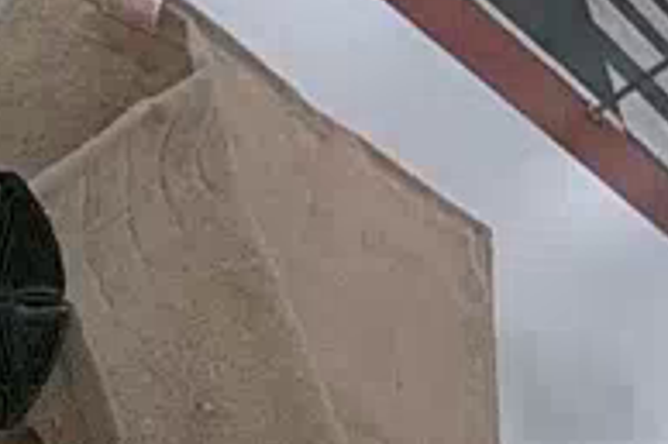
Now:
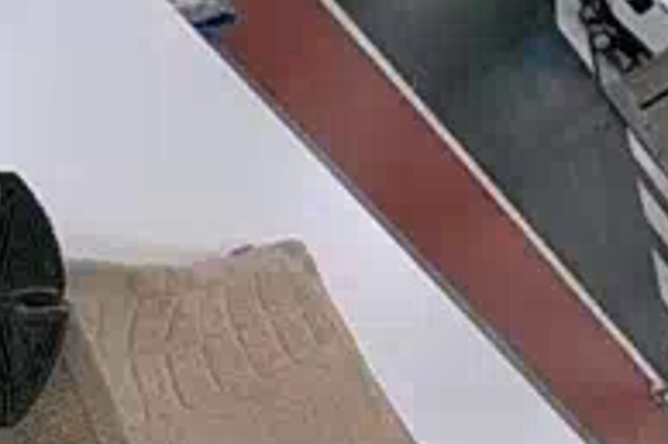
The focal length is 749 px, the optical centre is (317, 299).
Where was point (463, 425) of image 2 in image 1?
[322, 45]
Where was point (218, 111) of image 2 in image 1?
out of view
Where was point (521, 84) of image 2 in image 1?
out of view
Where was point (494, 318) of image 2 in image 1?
hidden
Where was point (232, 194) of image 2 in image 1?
out of view
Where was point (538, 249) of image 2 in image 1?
out of view
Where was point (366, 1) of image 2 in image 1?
out of view
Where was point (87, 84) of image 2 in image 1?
out of view
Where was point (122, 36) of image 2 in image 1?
out of view
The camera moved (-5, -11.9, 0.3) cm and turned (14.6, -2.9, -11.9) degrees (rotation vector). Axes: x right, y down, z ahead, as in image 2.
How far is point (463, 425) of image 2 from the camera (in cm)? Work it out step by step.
Match in image 1: (322, 45)
Lens distortion: small
Without the rotation = (322, 45) rotated by (-14.6, 2.9, 11.9) degrees = (389, 253)
Parallax in y = 253 - 425 = -172 px
Pixels from centre = 253 - 299 = -46 px
Depth = (focal length * move down - pixels from centre * move ahead) / parallax = (749 * (-11.9) - (-46) * 0.3) / (-172) = (-8913.1 - (-13.8)) / (-172) = -8899.3 / (-172) = 51.7 cm
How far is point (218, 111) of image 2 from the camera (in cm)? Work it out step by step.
Match in image 1: out of view, so can't triangulate
Depth by eye ≈ 47.2 cm
